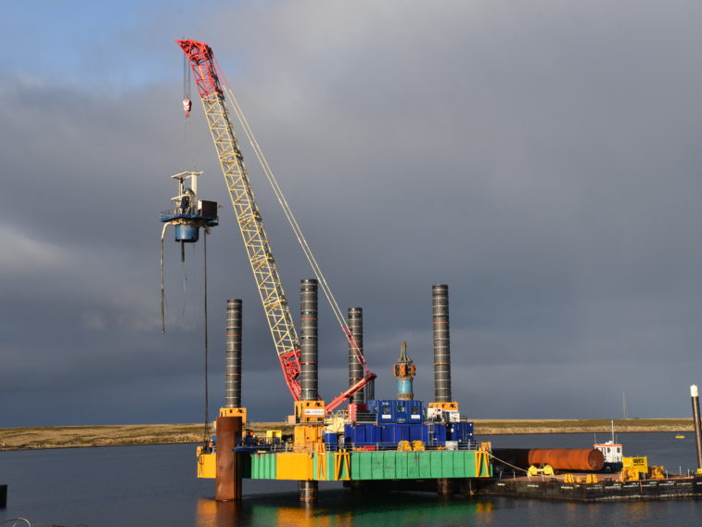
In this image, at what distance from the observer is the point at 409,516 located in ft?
225

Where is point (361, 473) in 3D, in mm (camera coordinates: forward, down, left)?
(71425, 19213, -935)

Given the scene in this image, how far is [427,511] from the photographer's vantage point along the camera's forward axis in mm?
70699

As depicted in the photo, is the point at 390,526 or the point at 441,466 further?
the point at 441,466

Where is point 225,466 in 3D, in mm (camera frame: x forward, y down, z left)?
(75145, 19412, 11953)

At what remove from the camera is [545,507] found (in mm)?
69918

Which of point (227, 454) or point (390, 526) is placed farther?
point (227, 454)

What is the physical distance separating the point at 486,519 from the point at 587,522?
8390mm

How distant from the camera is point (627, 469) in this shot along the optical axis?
73.5 metres

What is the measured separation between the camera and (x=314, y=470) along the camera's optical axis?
235 ft

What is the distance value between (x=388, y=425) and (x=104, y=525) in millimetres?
27346

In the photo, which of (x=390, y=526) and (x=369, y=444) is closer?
(x=390, y=526)

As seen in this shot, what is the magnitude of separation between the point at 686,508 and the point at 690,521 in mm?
6660

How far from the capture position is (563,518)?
6429cm

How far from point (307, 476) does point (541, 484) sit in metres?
22.5

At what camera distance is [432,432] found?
3063 inches

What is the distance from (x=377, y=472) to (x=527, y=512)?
13713 mm

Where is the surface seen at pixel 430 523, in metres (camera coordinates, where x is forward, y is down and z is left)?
(63.77, 21.28, -6.51)

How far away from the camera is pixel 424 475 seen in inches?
2892

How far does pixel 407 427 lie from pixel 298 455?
11.6 meters

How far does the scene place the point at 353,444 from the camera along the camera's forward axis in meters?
74.9
